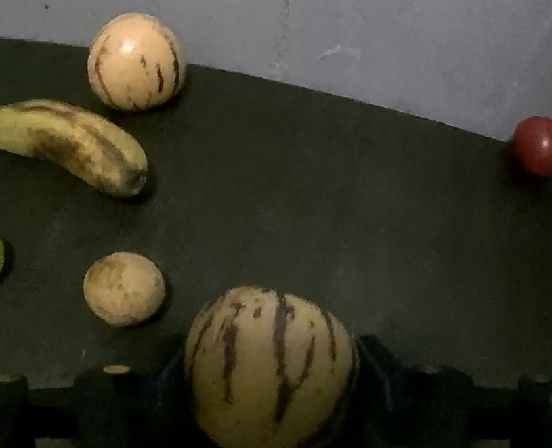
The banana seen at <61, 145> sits 21.0 centimeters from the camera.
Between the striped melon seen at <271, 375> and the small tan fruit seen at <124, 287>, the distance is 6.9 centimeters.
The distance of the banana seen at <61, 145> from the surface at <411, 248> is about 16.2 centimeters.
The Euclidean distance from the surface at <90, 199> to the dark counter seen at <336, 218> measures 11.3 centimeters.
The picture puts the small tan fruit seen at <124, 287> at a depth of 16.4 centimeters.
